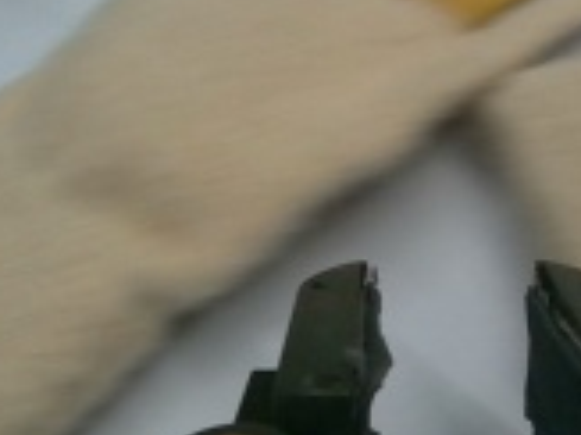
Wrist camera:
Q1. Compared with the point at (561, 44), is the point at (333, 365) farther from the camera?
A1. no

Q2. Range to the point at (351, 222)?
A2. I'd say 15.7 cm.

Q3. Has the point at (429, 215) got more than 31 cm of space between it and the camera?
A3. no

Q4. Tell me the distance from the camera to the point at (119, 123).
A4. 14.5 cm, roughly.

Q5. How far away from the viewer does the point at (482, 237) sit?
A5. Looks like 14.9 cm.

